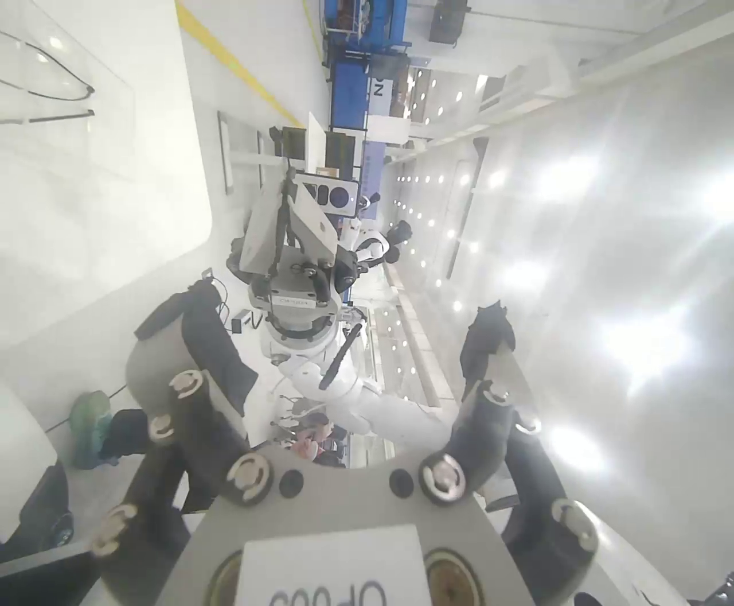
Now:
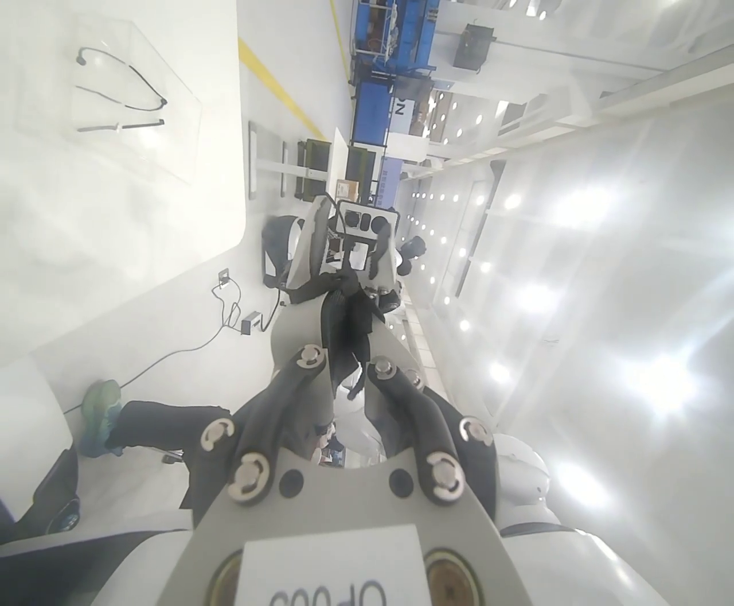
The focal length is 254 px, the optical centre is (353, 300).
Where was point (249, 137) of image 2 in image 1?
[220, 128]
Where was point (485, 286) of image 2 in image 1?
[475, 266]
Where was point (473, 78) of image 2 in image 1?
[450, 53]
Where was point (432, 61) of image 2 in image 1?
[406, 36]
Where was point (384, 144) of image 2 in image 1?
[364, 128]
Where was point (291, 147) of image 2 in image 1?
[265, 137]
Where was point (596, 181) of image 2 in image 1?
[578, 152]
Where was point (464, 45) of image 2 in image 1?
[438, 18]
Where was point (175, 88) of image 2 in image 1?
[98, 72]
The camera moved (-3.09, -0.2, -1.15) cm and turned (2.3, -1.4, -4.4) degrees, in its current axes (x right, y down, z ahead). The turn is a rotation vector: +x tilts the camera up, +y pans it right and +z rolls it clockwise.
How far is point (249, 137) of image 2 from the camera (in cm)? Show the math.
Match in image 1: (220, 128)
Lens distortion: small
Corrected for the turn = (220, 128) rotated by (-2.3, 1.4, 4.4) degrees = (244, 135)
Shift in x = 244 − 249 = -5 px, too small to triangulate
Estimated depth ≈ 173.4 cm
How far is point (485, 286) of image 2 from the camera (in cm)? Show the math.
Match in image 1: (475, 266)
Lens distortion: small
Corrected for the turn = (475, 266) rotated by (-2.3, 1.4, 4.4) degrees = (484, 286)
Shift in x = 484 − 485 = -1 px, too small to triangulate
Estimated depth ≈ 563.8 cm
